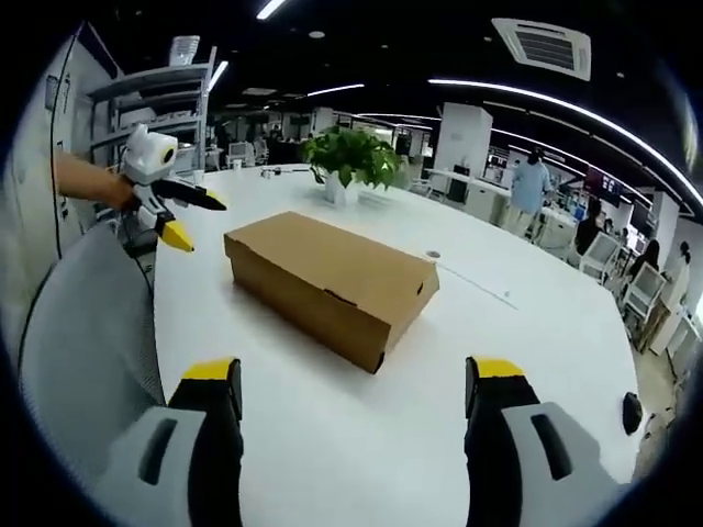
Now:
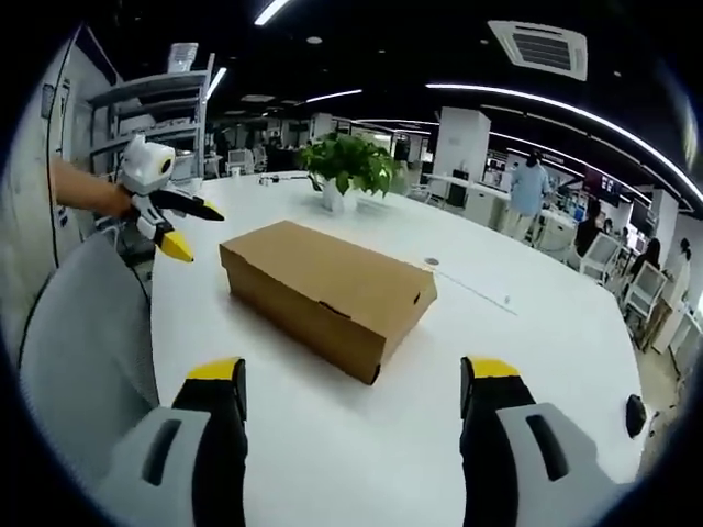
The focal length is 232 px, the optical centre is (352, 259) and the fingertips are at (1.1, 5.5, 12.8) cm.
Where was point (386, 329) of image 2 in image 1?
[390, 317]
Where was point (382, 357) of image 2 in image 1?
[387, 345]
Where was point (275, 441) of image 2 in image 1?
[274, 434]
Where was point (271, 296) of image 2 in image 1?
[276, 286]
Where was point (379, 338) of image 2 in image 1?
[384, 326]
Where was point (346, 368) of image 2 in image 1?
[350, 357]
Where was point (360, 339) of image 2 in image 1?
[366, 328]
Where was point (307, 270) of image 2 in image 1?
[312, 259]
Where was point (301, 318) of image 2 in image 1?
[306, 307]
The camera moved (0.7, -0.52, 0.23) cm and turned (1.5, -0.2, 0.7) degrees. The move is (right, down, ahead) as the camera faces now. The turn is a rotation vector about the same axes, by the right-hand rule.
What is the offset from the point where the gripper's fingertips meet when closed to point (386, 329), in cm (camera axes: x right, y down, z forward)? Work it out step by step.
In image 1: (390, 317)
Lens distortion: small
Corrected for the turn = (390, 317) rotated by (-1.5, 0.2, -0.7) degrees = (392, 323)
Parallax in x = 392 - 386 = 6 px, too small to triangulate
Estimated depth: about 20.6 cm
Right of the camera: about 3.1 cm
Down from the camera: about 6.5 cm
From the fingertips = (right, down, depth) - fingertips = (3.1, 6.5, 20.6) - (1.1, 5.5, 12.8) = (2.0, 1.0, 7.8) cm
Between the fingers? no
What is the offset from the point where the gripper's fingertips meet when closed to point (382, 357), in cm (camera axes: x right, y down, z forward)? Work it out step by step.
In image 1: (387, 345)
Lens distortion: small
Corrected for the turn = (387, 345) rotated by (-1.5, 0.2, -0.7) degrees = (389, 352)
Parallax in x = 389 - 382 = 7 px, too small to triangulate
Estimated depth: about 21.5 cm
Right of the camera: about 3.0 cm
Down from the camera: about 9.8 cm
From the fingertips = (right, down, depth) - fingertips = (3.0, 9.8, 21.5) - (1.1, 5.5, 12.8) = (1.9, 4.3, 8.7) cm
Between the fingers? no
